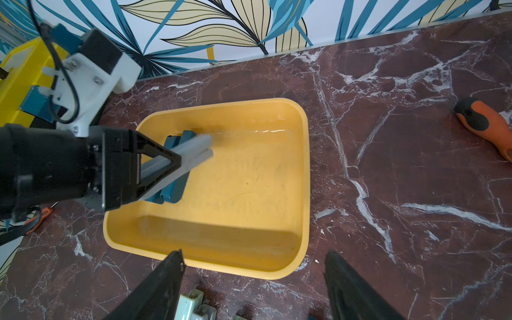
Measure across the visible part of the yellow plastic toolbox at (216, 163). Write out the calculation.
True size ≈ 24.9 cm
Edges: (200, 267), (226, 103)
Size in the image = √((226 − 200)² + (267 − 103)²) = 166 px
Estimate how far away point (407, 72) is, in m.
0.329
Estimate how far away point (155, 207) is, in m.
0.381
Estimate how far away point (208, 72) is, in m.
0.488
